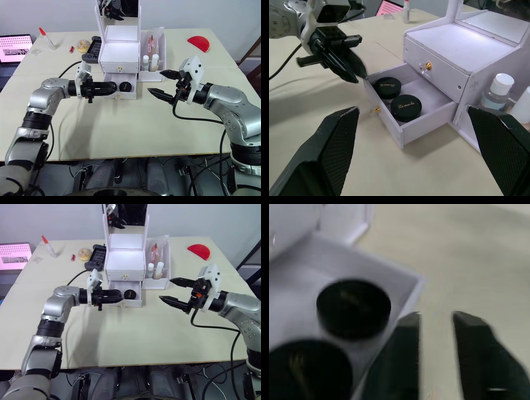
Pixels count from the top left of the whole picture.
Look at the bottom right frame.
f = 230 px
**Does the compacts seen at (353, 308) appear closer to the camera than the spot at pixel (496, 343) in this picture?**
no

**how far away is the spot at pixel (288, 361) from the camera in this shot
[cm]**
12.5

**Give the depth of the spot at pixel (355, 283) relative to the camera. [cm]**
16.9

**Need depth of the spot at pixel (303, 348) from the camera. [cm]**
13.1

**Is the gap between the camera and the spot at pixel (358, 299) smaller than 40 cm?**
yes

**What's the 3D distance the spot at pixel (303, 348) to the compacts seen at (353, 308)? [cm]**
4.4

